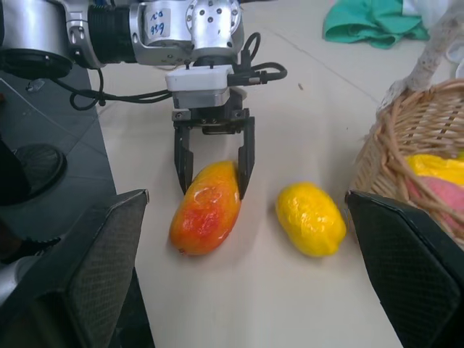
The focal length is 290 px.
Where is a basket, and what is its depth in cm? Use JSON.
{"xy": [419, 117], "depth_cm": 27.7}
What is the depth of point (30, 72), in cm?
26.3
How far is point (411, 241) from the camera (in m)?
0.07
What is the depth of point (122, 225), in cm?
7.8
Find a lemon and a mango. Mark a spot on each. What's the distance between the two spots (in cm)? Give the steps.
Lemon: pixel (308, 214), depth ~ 24.2 cm
Mango: pixel (206, 214), depth ~ 24.3 cm
Gap across the image ~ 8.7 cm
Depth gap = 24.3 - 24.2 = 0.1 cm
Distance = sqrt(gap across the image**2 + depth gap**2) = sqrt(8.7**2 + 0.1**2) = 8.7 cm
